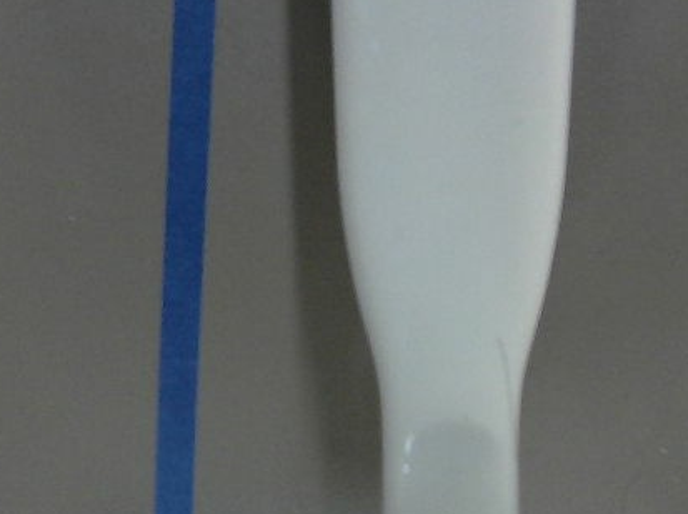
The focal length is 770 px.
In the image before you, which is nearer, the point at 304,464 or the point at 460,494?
the point at 460,494

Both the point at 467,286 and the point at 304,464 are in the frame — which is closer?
the point at 467,286

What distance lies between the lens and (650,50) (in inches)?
7.14

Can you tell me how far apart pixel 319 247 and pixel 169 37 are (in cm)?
6.2

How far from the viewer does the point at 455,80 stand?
0.477 feet

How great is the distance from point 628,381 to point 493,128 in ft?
0.296

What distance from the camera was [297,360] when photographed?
0.200 metres

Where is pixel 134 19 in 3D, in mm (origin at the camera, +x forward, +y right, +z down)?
(183, -50, -57)

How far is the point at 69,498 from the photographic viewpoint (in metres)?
0.209

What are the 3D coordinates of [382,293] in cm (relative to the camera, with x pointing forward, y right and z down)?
(15.1, 0.8, 0.7)

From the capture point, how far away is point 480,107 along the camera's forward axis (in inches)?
5.75

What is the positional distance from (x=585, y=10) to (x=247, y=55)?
0.268ft

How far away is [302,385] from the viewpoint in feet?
0.660

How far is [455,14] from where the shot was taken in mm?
145

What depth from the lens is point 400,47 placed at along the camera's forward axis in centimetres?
14.7

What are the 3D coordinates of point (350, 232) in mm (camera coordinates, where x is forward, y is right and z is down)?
(155, 1, -5)

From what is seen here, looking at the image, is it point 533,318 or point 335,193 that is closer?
point 533,318

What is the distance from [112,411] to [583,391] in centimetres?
12.3

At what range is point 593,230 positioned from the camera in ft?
0.628

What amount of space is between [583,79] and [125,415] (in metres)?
0.144
